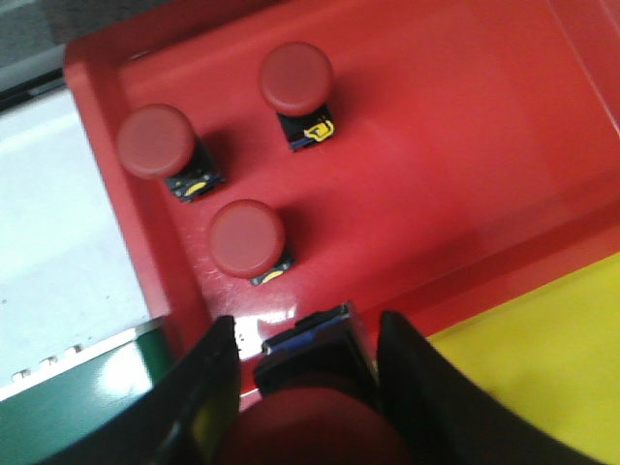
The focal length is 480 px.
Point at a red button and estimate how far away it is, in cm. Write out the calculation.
Position in the image: (295, 79)
Endpoints: (260, 79), (332, 79)
Apparent span = 332 − 260 = 72 px
Actual span ≈ 3.6 cm
Distance from the camera = focal length × actual span / apparent span = 480 × 3.6 / 72 = 24.0 cm
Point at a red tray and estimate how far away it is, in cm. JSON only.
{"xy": [463, 186], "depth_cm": 30.3}
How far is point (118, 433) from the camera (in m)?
0.068
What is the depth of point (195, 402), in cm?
7.6
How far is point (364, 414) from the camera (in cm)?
8.1
